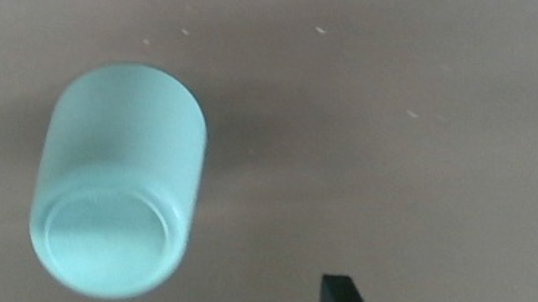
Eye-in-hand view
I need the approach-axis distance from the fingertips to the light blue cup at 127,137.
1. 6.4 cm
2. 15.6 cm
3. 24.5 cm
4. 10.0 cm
1
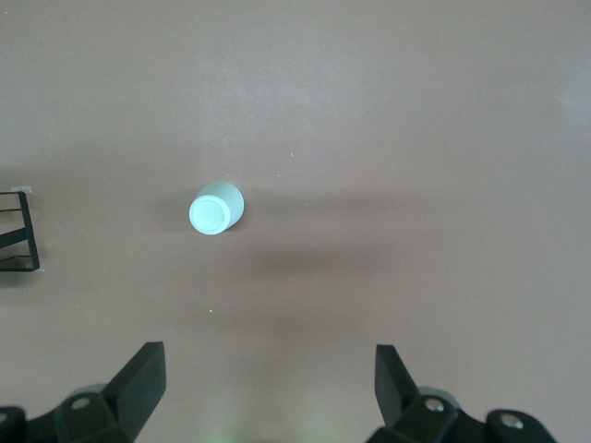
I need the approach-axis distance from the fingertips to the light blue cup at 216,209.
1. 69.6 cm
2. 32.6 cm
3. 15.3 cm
2
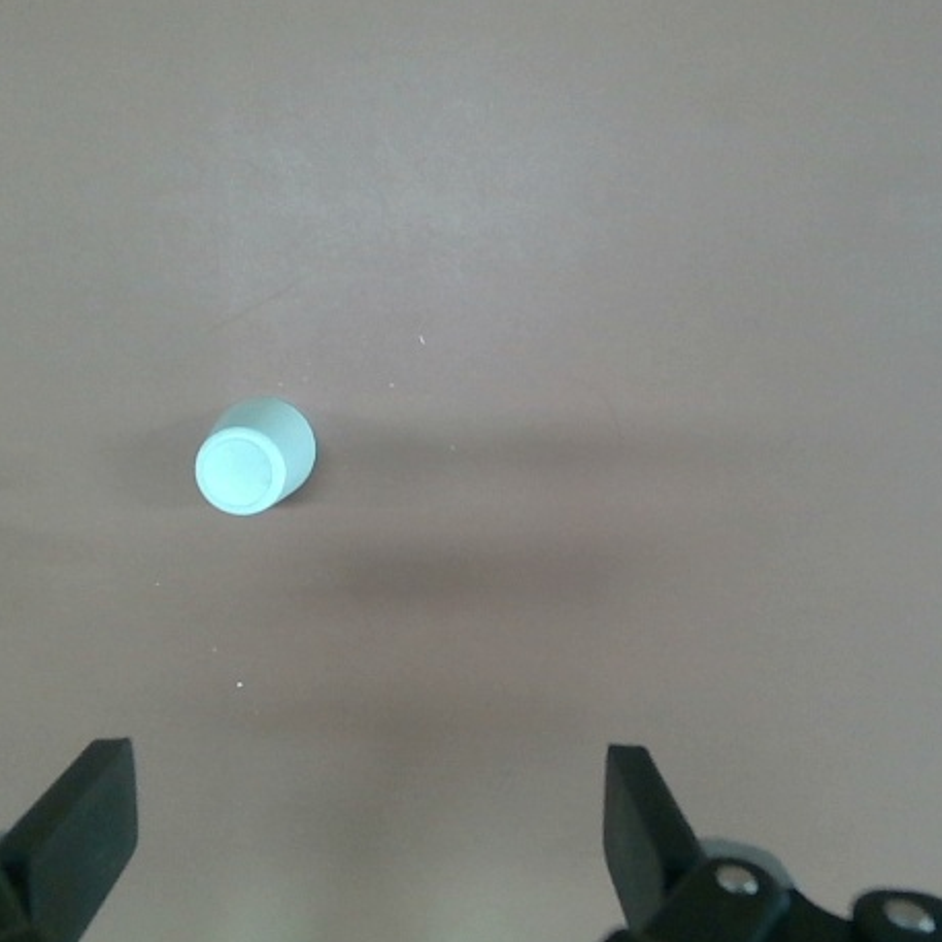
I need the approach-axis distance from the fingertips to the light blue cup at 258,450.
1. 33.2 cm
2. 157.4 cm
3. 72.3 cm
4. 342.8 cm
1
